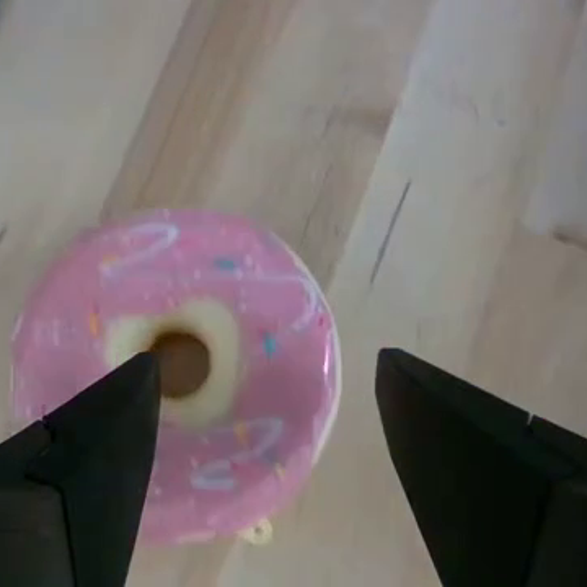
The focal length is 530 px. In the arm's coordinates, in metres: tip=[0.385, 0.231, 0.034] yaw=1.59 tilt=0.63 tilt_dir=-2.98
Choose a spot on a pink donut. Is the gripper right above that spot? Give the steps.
Pink donut: at (185, 269)
Going straight down, the gripper lands at: (283, 385)
Offset right in the picture ≈ -0.022 m
Offset up in the picture ≈ 0.027 m
Picture right, in the arm's axes = (cos(yaw), sin(yaw)) = (cos(1.59), sin(1.59)) = (-0.019, 1.000)
Picture up, in the arm's axes = (-sin(yaw), cos(yaw)) = (-1.000, -0.019)
Move = offset right * picture right + offset up * picture up = -0.022 * (-0.019, 1.000) + 0.027 * (-1.000, -0.019) = (-0.027, -0.023) m
Goal = tip + move = (0.385, 0.231) + (-0.027, -0.023) = (0.358, 0.208) m
Distance to move = sqrt((-0.027)^2 + (-0.023)^2) = 0.035 m
Lined up (within 0.02 m)? 0.035 >= 0.02, so no
